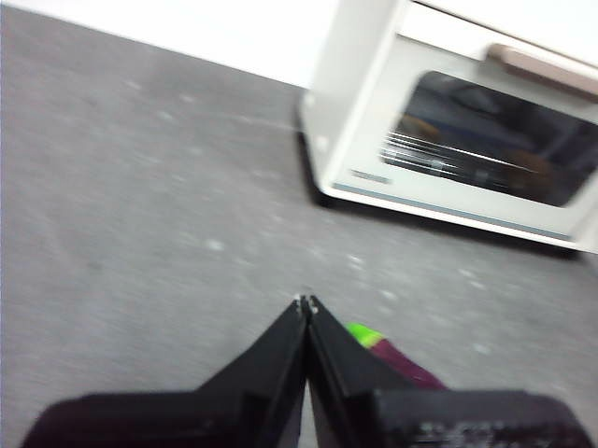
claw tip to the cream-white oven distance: 0.301 m
